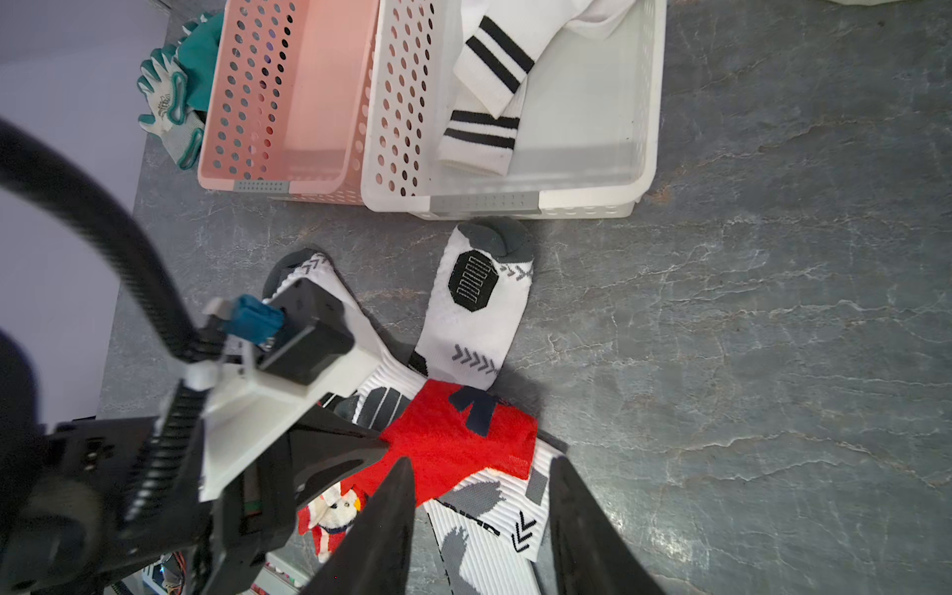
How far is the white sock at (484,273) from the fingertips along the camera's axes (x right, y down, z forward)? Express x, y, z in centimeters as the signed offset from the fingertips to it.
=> (0.5, -6.4, 20.4)
